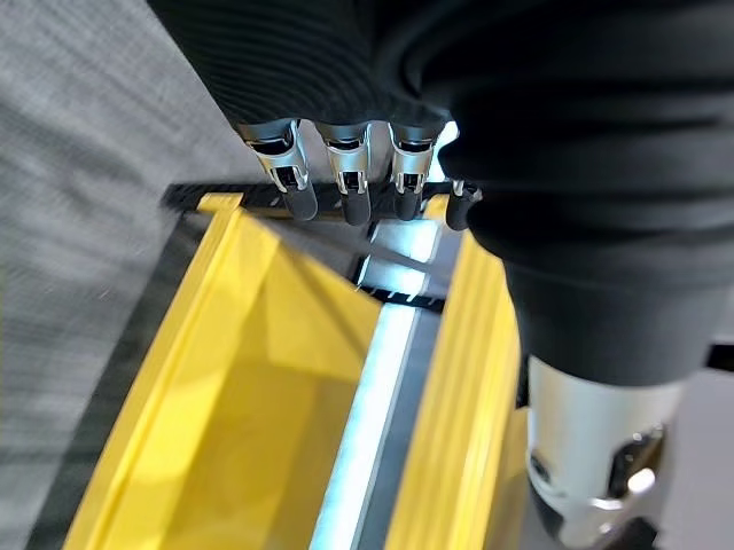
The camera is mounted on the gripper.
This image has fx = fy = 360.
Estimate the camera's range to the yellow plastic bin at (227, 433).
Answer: ~43.0 cm
